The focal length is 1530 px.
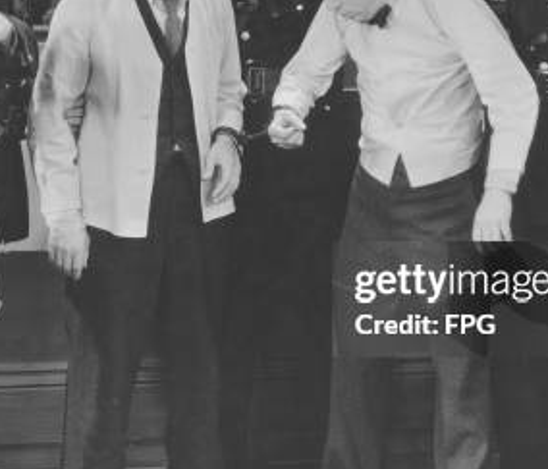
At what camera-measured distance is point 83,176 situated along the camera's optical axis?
8.91 ft

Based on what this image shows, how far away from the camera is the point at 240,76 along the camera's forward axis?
9.41 feet

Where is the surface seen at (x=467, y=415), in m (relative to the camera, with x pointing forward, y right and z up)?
(2.77, 0.35, -0.32)

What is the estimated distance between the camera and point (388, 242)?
2775mm

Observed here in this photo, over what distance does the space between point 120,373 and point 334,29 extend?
740 millimetres

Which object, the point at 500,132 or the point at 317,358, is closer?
the point at 500,132

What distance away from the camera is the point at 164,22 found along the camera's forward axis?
9.01 feet

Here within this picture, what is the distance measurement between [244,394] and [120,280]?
482 millimetres

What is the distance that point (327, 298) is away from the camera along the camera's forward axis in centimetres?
318

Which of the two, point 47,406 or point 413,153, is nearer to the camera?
point 413,153

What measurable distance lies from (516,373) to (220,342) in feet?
1.84

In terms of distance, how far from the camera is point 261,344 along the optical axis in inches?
128

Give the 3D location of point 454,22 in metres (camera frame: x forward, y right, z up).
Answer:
(2.66, 0.31, 0.37)

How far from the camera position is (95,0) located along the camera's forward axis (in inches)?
106

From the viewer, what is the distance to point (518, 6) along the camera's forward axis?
2783 mm

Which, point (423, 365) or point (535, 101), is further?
point (423, 365)

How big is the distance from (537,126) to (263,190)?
618 mm

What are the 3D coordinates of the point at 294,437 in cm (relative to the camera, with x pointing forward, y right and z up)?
(330, 4, -43)

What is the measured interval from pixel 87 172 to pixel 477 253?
707 mm

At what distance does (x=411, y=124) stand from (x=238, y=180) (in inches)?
13.2

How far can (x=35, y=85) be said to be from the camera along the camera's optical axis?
265 cm
